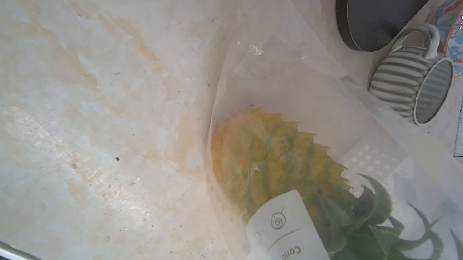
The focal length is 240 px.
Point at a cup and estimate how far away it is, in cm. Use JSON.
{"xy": [412, 76], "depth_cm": 30.9}
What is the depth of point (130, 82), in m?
0.212
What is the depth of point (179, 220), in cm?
30.0
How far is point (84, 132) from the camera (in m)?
0.210
